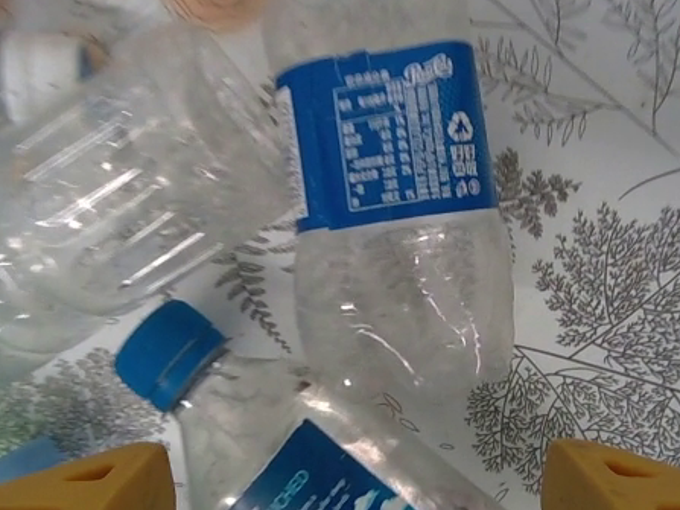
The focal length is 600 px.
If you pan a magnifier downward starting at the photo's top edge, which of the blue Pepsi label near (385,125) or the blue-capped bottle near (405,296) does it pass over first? the blue Pepsi label
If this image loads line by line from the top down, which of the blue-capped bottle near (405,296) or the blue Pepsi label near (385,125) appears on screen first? the blue Pepsi label
